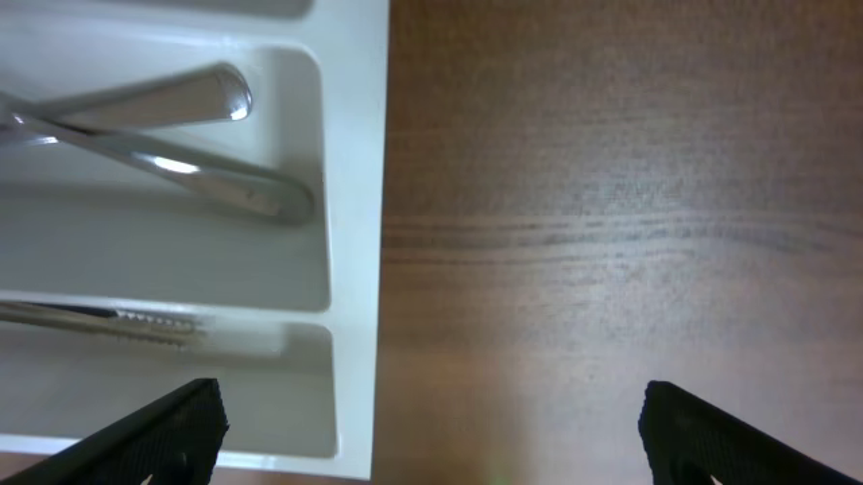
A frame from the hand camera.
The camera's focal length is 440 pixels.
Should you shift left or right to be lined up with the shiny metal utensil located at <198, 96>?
From what I can see, left.
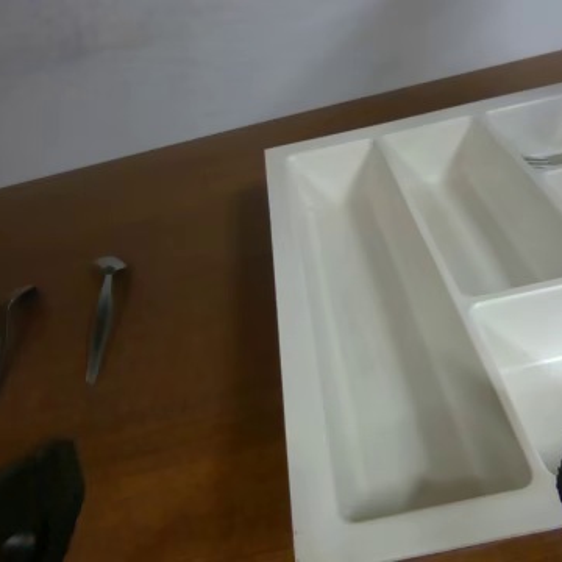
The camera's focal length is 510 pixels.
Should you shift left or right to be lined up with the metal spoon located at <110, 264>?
From what I can see, left.
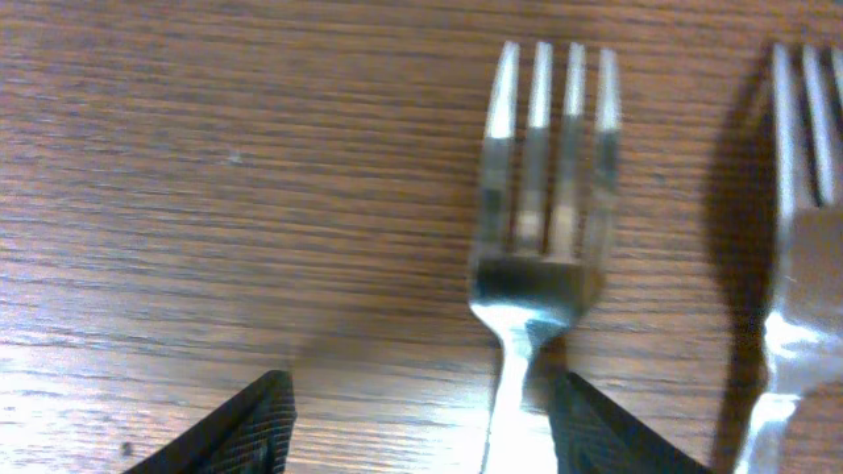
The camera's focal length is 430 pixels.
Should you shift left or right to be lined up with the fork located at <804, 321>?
From what I can see, right.
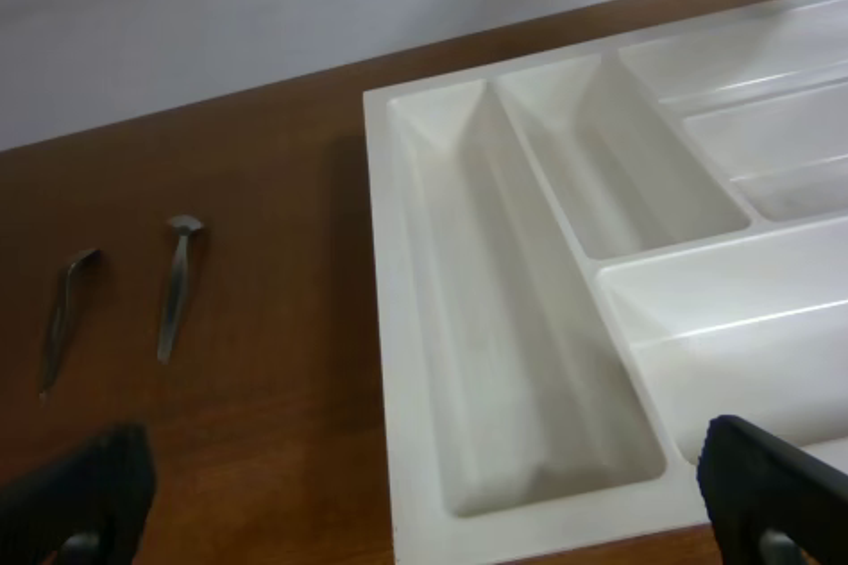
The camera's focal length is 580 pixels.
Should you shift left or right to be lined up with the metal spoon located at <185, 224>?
From what I can see, left.
